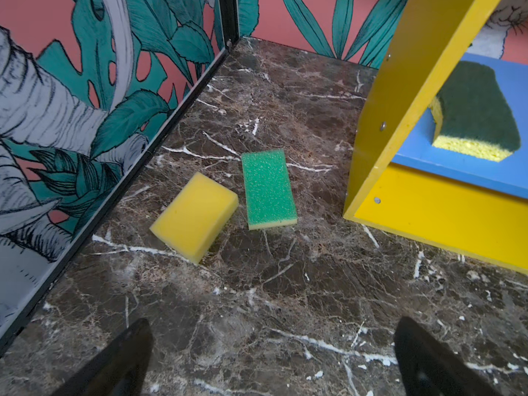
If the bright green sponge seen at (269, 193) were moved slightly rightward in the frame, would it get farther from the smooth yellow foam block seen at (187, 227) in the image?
yes

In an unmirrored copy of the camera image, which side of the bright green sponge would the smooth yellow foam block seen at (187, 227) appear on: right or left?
left

